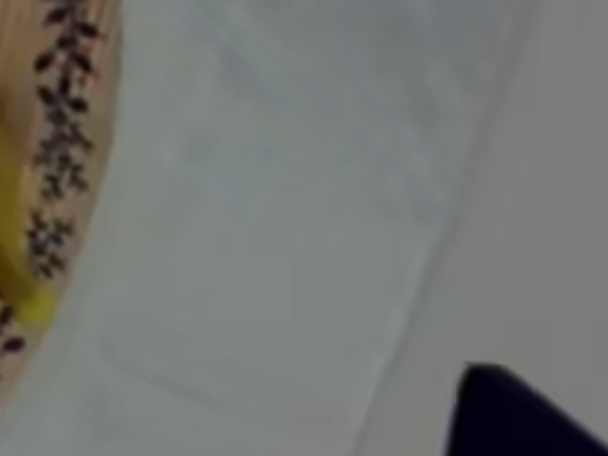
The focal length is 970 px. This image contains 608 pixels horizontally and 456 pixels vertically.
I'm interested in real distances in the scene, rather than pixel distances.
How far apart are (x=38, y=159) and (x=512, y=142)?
303 mm

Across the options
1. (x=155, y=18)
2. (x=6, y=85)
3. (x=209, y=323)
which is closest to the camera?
(x=6, y=85)

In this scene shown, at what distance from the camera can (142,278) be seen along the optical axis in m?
0.344

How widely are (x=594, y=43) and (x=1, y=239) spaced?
0.391 m

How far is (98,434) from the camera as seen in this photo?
34.2 centimetres

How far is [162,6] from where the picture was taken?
0.327 metres

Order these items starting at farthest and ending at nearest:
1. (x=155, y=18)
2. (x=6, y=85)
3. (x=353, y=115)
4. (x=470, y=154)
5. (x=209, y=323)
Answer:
(x=470, y=154) → (x=353, y=115) → (x=209, y=323) → (x=155, y=18) → (x=6, y=85)

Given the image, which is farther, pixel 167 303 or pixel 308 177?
pixel 308 177

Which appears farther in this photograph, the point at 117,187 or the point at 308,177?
the point at 308,177

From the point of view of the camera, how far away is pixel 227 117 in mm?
362

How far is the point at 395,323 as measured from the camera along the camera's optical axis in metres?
0.484

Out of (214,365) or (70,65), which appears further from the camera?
(214,365)

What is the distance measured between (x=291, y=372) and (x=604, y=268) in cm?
17.1

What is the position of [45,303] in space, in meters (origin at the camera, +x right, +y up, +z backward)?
(-0.066, -0.019, -0.240)

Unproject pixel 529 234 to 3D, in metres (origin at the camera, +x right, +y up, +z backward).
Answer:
(0.118, -0.003, -0.498)

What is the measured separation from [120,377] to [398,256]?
176 mm

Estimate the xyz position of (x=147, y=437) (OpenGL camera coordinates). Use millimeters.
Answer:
(-59, -81, -362)

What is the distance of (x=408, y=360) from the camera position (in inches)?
19.44

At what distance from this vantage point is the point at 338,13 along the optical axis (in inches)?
15.73

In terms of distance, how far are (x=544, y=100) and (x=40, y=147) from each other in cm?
32.0

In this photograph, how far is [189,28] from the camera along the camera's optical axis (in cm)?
33.7

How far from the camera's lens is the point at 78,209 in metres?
0.302

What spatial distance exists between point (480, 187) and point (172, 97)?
0.230m
